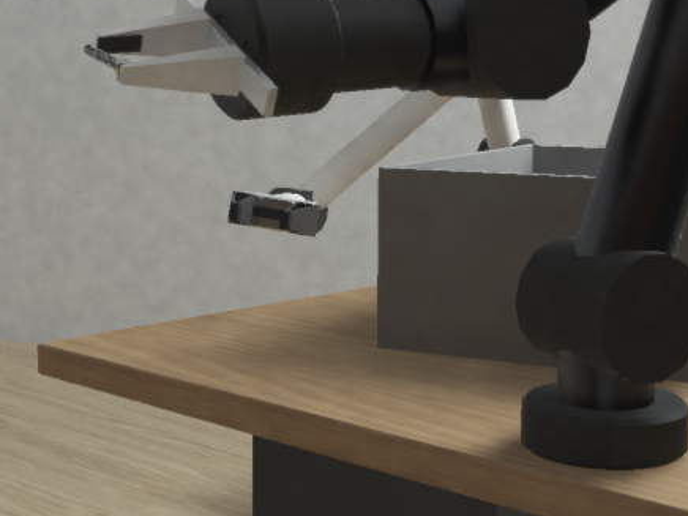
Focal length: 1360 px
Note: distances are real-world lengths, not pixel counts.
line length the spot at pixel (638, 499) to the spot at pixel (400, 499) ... 184.0 centimeters.
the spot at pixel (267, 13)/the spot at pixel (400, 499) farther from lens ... The spot at pixel (400, 499).
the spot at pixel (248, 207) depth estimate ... 144.4 centimeters.
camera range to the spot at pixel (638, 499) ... 85.0 centimeters.
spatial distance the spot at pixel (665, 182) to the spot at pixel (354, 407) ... 30.7 centimeters.
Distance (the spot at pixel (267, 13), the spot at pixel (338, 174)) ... 88.2 centimeters.
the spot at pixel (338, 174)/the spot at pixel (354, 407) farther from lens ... The spot at pixel (338, 174).
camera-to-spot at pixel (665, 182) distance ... 91.4 centimeters.
